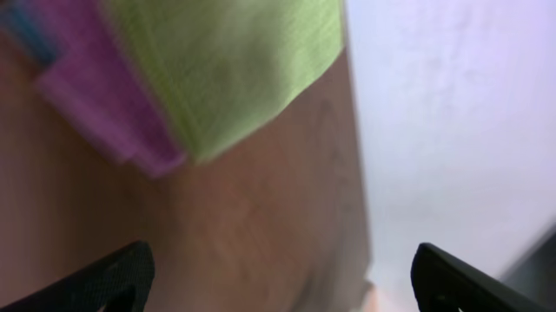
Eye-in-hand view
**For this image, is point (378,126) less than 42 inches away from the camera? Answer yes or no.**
yes

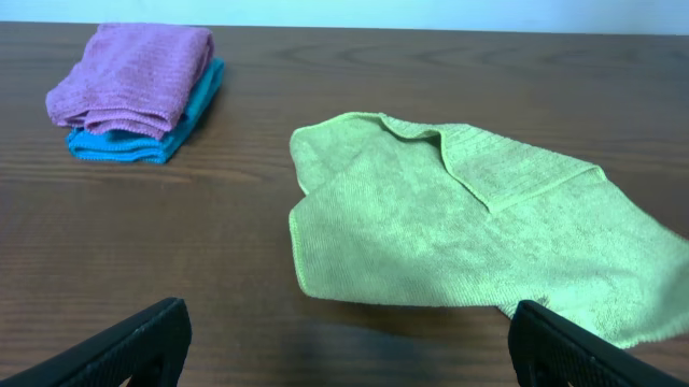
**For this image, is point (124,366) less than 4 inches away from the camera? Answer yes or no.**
yes

